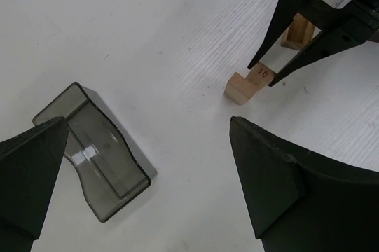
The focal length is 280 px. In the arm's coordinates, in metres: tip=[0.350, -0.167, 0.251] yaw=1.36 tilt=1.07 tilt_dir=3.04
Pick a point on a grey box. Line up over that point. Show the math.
Grey box: pixel (99, 166)
Where the gripper would land: (187, 133)
Error right in the picture ≈ -0.128 m
Error up in the picture ≈ -0.046 m
Picture right, in the arm's axes = (cos(yaw), sin(yaw)) = (cos(1.36), sin(1.36)) = (0.209, 0.978)
Picture up, in the arm's axes = (-sin(yaw), cos(yaw)) = (-0.978, 0.209)
Move = error right * picture right + error up * picture up = -0.128 * (0.209, 0.978) + (-0.046) * (-0.978, 0.209) = (0.018, -0.135) m
Target = tip + move = (0.350, -0.167) + (0.018, -0.135) = (0.368, -0.302) m
Distance to move = sqrt(0.018^2 + (-0.135)^2) = 0.136 m
Lined up before the move (within 0.02 m)? 0.136 >= 0.02, so no
